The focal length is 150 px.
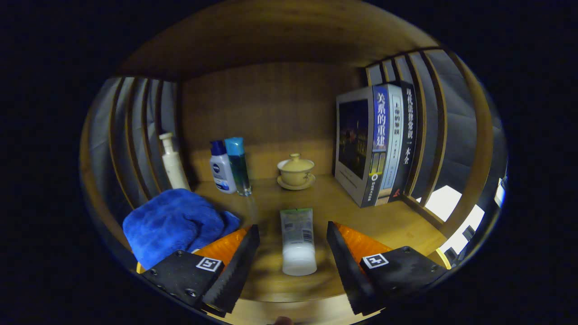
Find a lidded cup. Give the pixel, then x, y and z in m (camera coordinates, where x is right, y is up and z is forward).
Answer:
(296, 171), at (0.010, -0.008, 0.330)

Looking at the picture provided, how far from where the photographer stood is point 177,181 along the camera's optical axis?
29.4 centimetres

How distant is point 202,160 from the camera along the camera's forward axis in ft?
1.357

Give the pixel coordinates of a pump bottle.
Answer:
[174,164]

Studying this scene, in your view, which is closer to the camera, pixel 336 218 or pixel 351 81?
pixel 336 218

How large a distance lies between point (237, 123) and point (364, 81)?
40.7cm

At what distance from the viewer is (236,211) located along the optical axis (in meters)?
0.285

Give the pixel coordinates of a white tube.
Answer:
(297, 241)

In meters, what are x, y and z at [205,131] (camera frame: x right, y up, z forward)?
(-0.263, 0.128, 0.380)

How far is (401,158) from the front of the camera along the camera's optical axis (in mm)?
222

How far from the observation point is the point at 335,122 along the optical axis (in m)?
0.395

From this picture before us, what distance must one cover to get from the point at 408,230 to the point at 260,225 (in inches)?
10.50

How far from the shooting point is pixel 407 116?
0.190 m

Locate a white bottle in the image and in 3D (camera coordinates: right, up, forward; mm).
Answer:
(222, 169), at (-166, -3, 329)

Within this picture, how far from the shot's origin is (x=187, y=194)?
0.217 meters

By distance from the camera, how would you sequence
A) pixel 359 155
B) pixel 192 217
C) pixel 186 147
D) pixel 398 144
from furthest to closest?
pixel 186 147 > pixel 359 155 > pixel 398 144 > pixel 192 217

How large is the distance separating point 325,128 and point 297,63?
24.3cm

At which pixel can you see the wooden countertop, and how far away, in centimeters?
(388, 221), 21.0 centimeters

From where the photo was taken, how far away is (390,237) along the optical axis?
171mm

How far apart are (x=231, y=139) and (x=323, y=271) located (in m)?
0.321

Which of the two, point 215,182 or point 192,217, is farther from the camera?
point 215,182

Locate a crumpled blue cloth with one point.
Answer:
(174, 224)

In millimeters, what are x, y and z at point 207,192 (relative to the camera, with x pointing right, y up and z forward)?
(-244, -78, 370)
